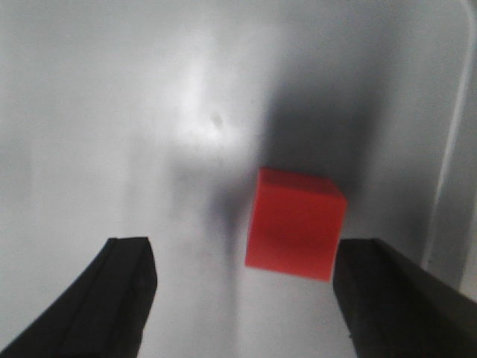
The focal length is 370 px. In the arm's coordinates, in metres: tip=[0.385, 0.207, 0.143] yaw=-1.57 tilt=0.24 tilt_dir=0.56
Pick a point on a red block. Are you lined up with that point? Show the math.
Red block: at (299, 208)
Spot straight below the gripper: (248, 224)
Error right in the image ≈ 0.021 m
Error up in the image ≈ 0.008 m
Image right, in the arm's axes = (cos(yaw), sin(yaw)) = (cos(-1.57), sin(-1.57)) = (0.001, -1.000)
Image up, in the arm's axes = (-sin(yaw), cos(yaw)) = (1.000, 0.001)
Move = error right × image right + error up × image up = 0.021 × (0.001, -1.000) + 0.008 × (1.000, 0.001) = (0.008, -0.021) m
New position = tip + move = (0.385, 0.207) + (0.008, -0.021) = (0.393, 0.186) m
Length of the move = √(0.008² + (-0.021)²) = 0.022 m
Lined up (within 0.02 m)? 0.022 ≥ 0.02, so no
